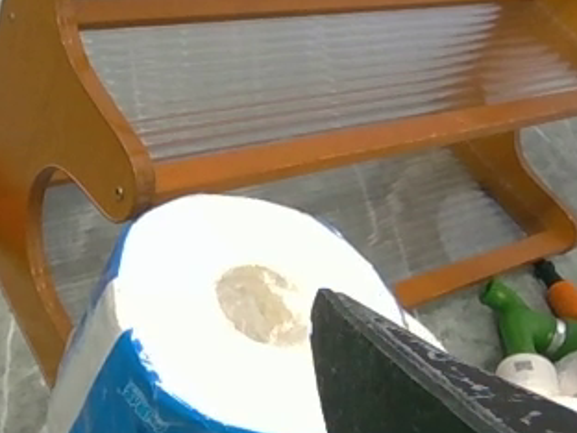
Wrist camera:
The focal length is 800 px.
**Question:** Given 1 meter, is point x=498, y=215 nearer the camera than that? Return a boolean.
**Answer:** true

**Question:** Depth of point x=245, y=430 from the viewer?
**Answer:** 0.245 meters

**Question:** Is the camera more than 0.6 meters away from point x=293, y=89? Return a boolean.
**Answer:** false

